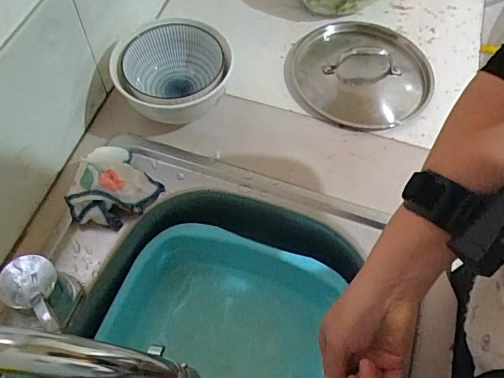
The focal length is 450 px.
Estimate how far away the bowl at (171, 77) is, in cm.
59.2
